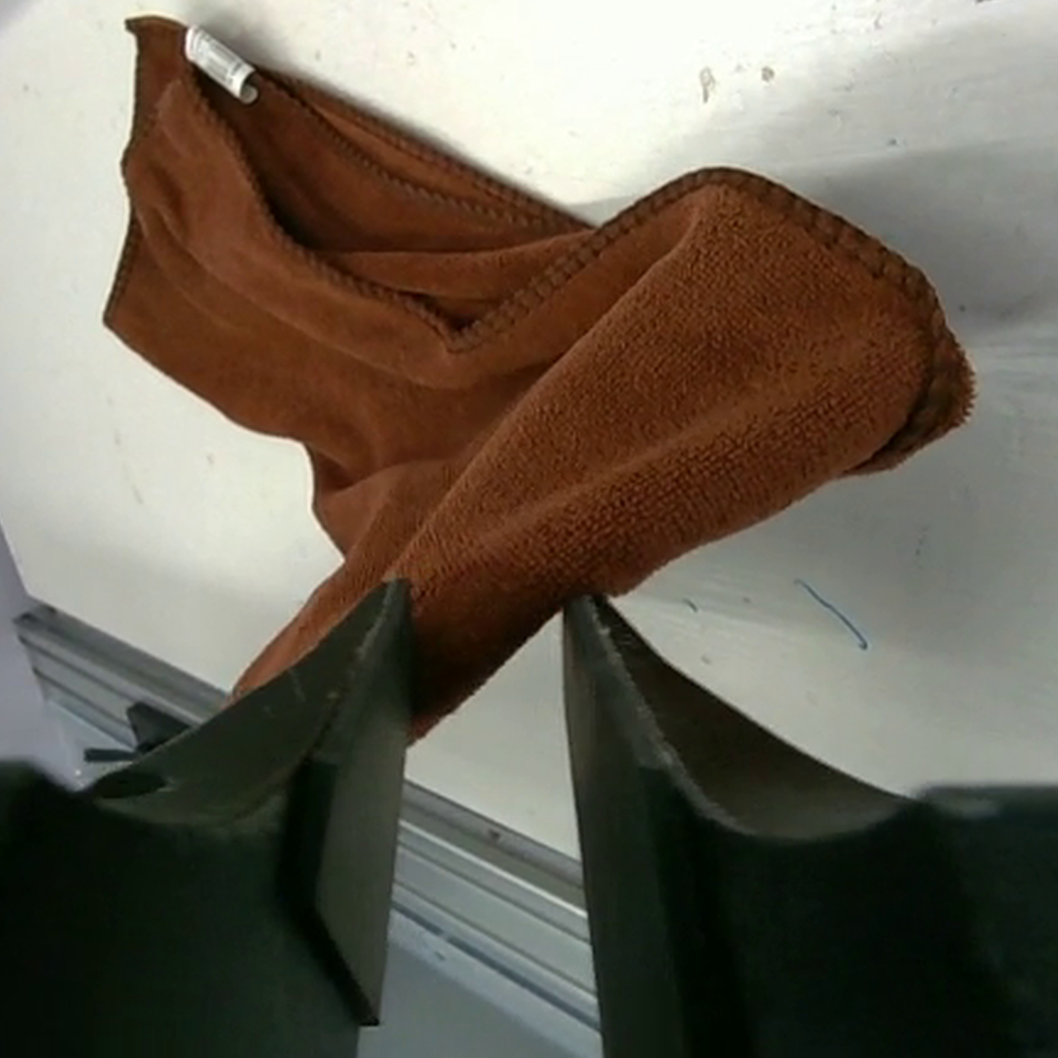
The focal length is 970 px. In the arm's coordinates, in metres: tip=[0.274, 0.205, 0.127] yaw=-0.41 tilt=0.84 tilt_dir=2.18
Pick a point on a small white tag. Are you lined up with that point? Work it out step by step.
Small white tag: at (211, 55)
Where the gripper would land if lowered straight down: (485, 601)
Error right in the picture ≈ -0.209 m
Error up in the picture ≈ 0.066 m
Picture right, in the arm's axes = (cos(yaw), sin(yaw)) = (cos(-0.41), sin(-0.41)) = (0.917, -0.399)
Picture up, in the arm's axes = (-sin(yaw), cos(yaw)) = (0.399, 0.917)
Move = error right · picture right + error up · picture up = -0.209 · (0.917, -0.399) + 0.066 · (0.399, 0.917) = (-0.165, 0.144) m
New position = tip + move = (0.274, 0.205) + (-0.165, 0.144) = (0.109, 0.349) m
Length of the move = √((-0.165)² + 0.144²) = 0.219 m
Lined up (within 0.02 m)? 0.219 ≥ 0.02, so no
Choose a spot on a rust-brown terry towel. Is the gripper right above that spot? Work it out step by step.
Rust-brown terry towel: at (777, 366)
Where the gripper would land if lowered straight down: (485, 601)
Error right in the picture ≈ 0.019 m
Error up in the picture ≈ 0.030 m
Picture right, in the arm's axes = (cos(yaw), sin(yaw)) = (cos(-0.41), sin(-0.41)) = (0.917, -0.399)
Picture up, in the arm's axes = (-sin(yaw), cos(yaw)) = (0.399, 0.917)
Move = error right · picture right + error up · picture up = 0.019 · (0.917, -0.399) + 0.030 · (0.399, 0.917) = (0.029, 0.020) m
New position = tip + move = (0.274, 0.205) + (0.029, 0.020) = (0.303, 0.225) m
Length of the move = √(0.029² + 0.020²) = 0.035 m
Lined up (within 0.02 m)? 0.035 ≥ 0.02, so no
